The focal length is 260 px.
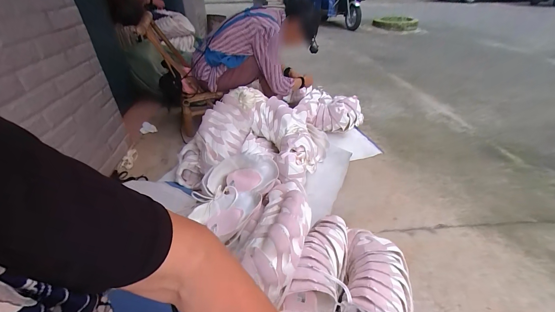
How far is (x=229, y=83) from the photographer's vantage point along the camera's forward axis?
1340mm

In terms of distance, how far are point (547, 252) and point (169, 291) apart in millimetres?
1261

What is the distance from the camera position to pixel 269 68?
1.258 m

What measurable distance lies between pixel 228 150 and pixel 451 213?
0.946m

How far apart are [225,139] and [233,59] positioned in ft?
1.545

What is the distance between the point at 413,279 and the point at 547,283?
0.416 metres

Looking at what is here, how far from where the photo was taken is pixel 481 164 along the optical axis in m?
1.320

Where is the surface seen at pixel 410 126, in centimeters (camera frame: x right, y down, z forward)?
(87.7, -19.1, 170.2)

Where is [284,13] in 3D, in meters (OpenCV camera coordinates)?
(0.037, -0.711, 1.293)

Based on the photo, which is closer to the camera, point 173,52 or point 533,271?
point 533,271

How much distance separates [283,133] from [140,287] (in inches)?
36.90

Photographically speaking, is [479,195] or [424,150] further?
[424,150]

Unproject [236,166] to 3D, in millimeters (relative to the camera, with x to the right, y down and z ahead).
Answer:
(-129, 32, 814)

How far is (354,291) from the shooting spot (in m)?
0.647

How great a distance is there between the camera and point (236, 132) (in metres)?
1.094

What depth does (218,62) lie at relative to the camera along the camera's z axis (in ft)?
4.179

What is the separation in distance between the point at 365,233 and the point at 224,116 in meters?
0.711

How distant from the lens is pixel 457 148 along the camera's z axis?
55.94 inches

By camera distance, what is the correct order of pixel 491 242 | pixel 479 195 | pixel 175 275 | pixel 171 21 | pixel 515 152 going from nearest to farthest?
pixel 175 275 → pixel 491 242 → pixel 479 195 → pixel 515 152 → pixel 171 21

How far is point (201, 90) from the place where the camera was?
135.6 centimetres

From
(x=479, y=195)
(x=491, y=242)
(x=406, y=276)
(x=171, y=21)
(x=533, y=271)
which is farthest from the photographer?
(x=171, y=21)

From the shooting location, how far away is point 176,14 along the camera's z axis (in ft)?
7.143

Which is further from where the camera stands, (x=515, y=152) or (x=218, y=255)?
(x=515, y=152)
